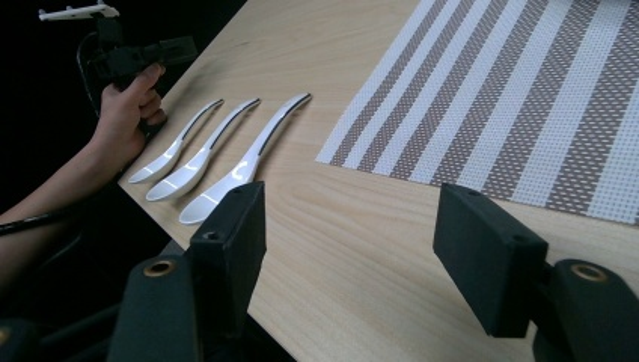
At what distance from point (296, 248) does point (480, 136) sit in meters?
0.105

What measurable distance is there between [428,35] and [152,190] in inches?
10.01

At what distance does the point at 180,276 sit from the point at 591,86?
162 mm

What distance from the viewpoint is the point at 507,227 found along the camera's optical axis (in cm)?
7.2

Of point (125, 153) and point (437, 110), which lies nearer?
point (437, 110)

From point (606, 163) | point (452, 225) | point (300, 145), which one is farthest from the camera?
point (300, 145)

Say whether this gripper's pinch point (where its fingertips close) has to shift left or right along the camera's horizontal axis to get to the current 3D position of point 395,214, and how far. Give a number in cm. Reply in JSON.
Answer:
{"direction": "right", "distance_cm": 2.6}

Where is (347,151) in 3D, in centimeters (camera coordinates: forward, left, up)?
(19.7, -1.7, 1.7)

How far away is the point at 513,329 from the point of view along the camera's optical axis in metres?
0.070

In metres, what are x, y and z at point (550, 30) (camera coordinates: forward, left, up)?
(0.159, -0.114, 0.073)

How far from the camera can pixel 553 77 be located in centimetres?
14.3

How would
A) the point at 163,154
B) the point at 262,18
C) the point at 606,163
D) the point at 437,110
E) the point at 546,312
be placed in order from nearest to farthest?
the point at 546,312 < the point at 606,163 < the point at 437,110 < the point at 163,154 < the point at 262,18

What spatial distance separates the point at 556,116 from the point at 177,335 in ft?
0.500

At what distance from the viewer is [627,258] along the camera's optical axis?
0.096 metres

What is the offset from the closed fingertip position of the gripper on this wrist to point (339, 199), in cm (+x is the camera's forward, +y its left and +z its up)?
(6.5, -0.2, -0.4)

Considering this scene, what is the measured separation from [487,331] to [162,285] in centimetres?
6.9

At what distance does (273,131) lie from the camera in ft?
0.797

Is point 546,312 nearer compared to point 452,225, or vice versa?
point 546,312

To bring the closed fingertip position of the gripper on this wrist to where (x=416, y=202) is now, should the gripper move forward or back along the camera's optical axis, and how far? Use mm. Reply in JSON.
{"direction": "forward", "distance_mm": 35}

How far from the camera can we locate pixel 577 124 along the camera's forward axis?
0.412ft

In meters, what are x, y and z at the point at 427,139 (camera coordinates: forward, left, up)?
(0.165, -0.055, 0.021)

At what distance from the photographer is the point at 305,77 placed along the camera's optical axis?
0.291m

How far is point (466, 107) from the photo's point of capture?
162 mm

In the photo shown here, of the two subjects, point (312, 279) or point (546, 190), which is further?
point (312, 279)

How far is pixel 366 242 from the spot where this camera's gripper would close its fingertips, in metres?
0.046

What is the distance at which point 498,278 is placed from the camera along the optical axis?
6.9cm
